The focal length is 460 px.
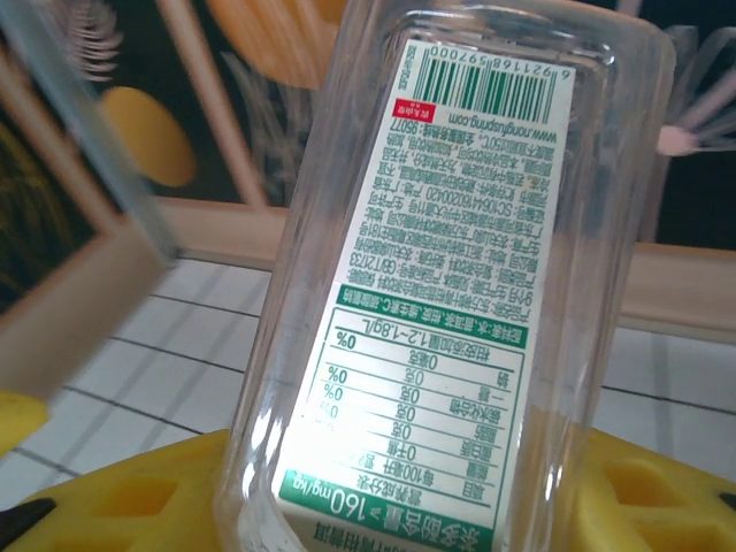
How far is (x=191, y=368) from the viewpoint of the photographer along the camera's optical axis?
2.228 ft

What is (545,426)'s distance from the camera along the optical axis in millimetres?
64

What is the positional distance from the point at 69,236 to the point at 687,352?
36.42 inches

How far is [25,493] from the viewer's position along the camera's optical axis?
0.578m

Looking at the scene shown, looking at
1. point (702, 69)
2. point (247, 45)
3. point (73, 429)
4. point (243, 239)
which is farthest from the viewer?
point (243, 239)

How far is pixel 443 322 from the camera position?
6.7cm

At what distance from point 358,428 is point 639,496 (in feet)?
0.154

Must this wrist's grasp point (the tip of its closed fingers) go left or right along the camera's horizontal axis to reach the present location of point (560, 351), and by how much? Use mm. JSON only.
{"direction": "right", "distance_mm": 26}

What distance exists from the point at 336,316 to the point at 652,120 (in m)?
0.059

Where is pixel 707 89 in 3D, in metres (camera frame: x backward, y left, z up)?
(-0.413, -0.313, 0.176)

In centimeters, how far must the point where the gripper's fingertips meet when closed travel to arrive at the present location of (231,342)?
64.8

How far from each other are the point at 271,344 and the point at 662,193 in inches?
21.80

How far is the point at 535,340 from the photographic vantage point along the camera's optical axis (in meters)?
0.066

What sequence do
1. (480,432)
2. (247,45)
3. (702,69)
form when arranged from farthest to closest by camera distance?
(247,45) > (702,69) > (480,432)

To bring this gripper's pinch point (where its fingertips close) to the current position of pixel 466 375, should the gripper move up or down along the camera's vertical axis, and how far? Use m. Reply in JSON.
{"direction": "up", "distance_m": 0.021}

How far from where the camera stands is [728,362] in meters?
0.535

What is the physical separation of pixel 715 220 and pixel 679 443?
9.67 inches

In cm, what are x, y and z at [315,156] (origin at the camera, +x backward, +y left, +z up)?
(-7.7, 0.9, 2.1)

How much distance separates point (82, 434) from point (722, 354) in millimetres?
842

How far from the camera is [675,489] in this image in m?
0.066

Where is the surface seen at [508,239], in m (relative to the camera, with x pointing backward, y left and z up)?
(-0.070, -0.022, 0.006)

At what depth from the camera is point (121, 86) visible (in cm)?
68.1

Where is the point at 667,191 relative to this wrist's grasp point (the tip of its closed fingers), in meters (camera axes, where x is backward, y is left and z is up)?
(-0.399, -0.326, 0.132)

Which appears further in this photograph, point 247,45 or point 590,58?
point 247,45

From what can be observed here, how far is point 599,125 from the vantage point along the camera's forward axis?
7.2cm

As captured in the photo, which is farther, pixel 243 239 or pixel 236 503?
pixel 243 239

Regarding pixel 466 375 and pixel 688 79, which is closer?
pixel 466 375
